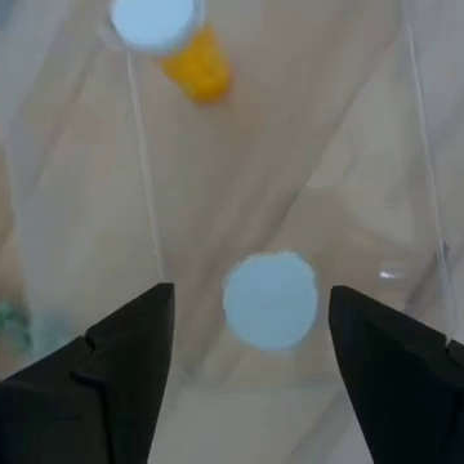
Q1. Find the depth of the white-capped bottle at (271, 299).
Options: 11 cm | 16 cm
A1. 11 cm

